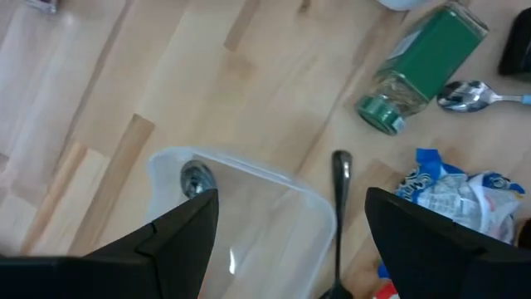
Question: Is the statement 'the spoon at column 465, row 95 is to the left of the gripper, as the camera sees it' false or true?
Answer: false

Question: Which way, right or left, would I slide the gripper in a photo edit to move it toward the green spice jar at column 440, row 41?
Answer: right

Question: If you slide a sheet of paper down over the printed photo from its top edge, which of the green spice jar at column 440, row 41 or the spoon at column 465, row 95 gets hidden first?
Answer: the green spice jar

